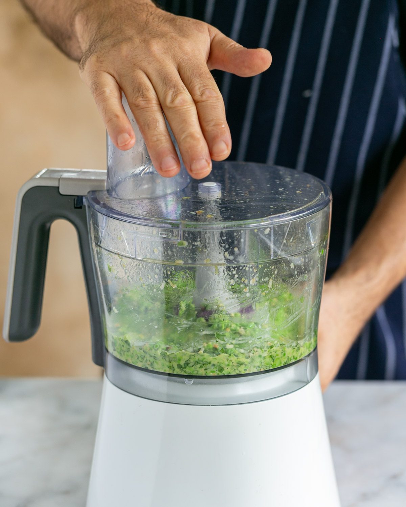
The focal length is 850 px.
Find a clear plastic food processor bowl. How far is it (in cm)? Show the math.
Pixel: (213, 271)
Opposite edges: (104, 306), (327, 235)
Apparent span = √((327 − 104)² + (306 − 235)²) = 234 px
True span ≈ 16.9 cm
Depth = focal length × true span ÷ apparent span = 850 × 16.9 ÷ 234 = 61.4 cm
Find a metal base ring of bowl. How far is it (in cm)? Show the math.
Pixel: (211, 385)
Opposite edges: (114, 385), (315, 376)
Apparent span = √((315 − 114)² + (385 − 376)²) = 201 px
True span ≈ 14.7 cm
Depth = focal length × true span ÷ apparent span = 850 × 14.7 ÷ 201 = 62.2 cm
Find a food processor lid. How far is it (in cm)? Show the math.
Pixel: (226, 198)
Opposite edges: (90, 204), (329, 190)
Apparent span = √((329 − 90)² + (204 − 190)²) = 239 px
True span ≈ 17.7 cm
Depth = focal length × true span ÷ apparent span = 850 × 17.7 ÷ 239 = 62.9 cm
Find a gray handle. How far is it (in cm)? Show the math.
Pixel: (35, 253)
Opposite edges: (32, 335), (55, 171)
Apparent span = √((55 − 32)² + (335 − 171)²) = 166 px
True span ≈ 13.6 cm
Depth = focal length × true span ÷ apparent span = 850 × 13.6 ÷ 166 = 69.6 cm
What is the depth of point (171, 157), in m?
0.579
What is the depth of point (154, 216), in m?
0.596
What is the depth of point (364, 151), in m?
0.987
